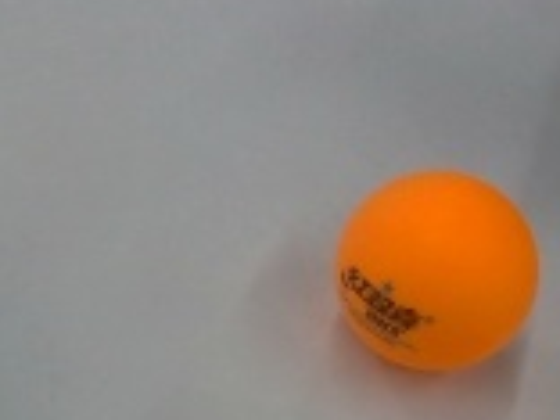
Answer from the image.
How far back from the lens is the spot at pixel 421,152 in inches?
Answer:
9.0
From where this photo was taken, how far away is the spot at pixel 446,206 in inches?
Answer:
5.8
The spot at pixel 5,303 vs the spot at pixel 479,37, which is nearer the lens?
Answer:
spot at pixel 5,303
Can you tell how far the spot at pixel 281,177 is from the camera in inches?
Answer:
8.2
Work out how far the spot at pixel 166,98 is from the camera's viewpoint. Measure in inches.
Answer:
9.0
